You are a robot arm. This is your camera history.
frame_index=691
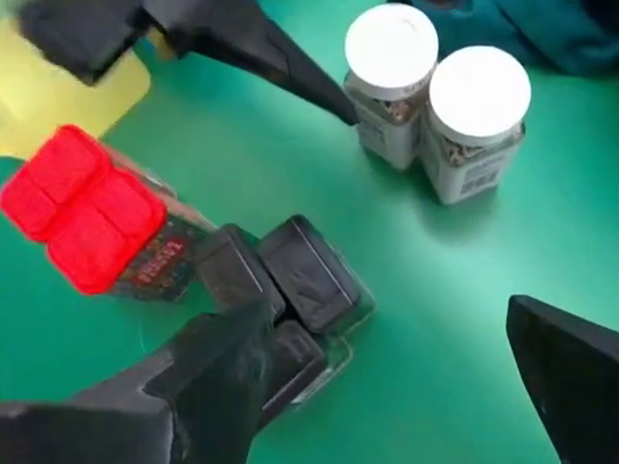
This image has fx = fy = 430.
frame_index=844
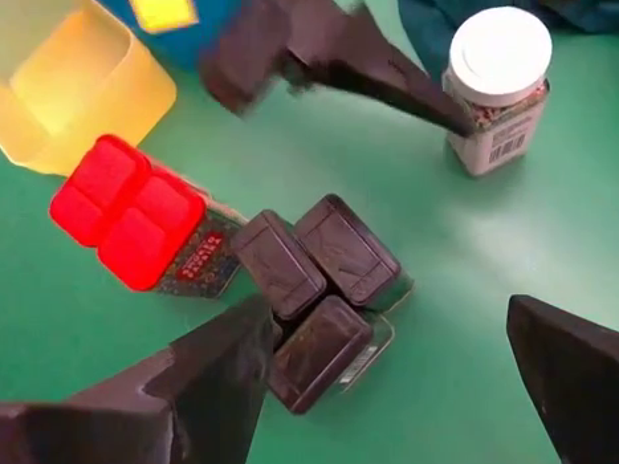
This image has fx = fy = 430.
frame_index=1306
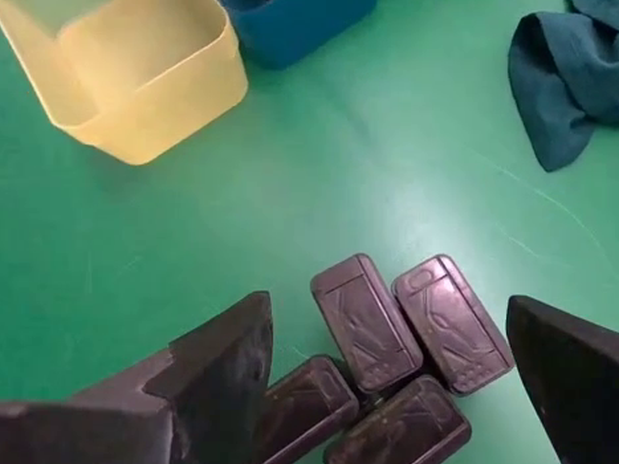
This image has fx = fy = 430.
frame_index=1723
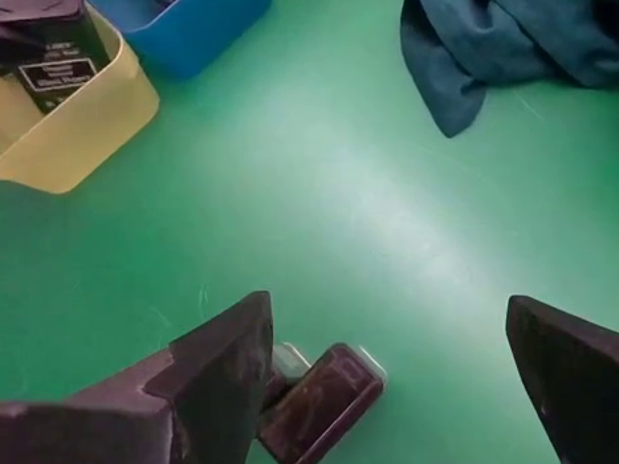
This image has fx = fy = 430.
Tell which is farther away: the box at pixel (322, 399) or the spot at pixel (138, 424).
the box at pixel (322, 399)

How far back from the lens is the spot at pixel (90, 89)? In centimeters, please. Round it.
29 cm

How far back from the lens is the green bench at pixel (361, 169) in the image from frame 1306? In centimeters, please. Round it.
30 cm

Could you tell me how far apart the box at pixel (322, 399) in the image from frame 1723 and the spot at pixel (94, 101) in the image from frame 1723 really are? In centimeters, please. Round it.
25 cm

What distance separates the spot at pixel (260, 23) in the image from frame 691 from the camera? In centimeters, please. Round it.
15 cm

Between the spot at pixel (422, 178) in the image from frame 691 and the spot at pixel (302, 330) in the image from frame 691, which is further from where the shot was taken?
the spot at pixel (422, 178) in the image from frame 691

